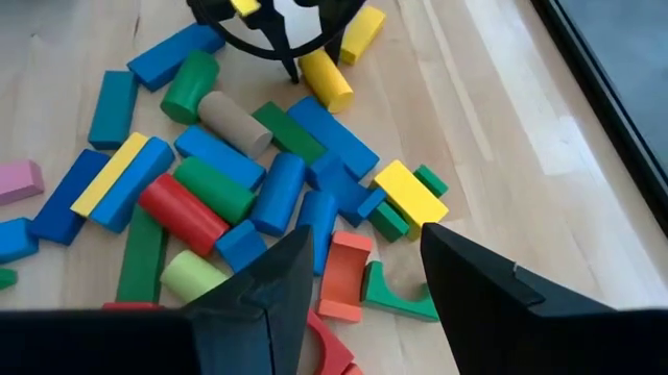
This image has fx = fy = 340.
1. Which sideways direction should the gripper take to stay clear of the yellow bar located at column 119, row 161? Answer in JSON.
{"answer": "right"}
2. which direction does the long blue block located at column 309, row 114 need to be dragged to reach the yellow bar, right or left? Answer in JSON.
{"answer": "left"}
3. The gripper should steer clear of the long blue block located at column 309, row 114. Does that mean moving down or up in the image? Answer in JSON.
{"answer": "down"}
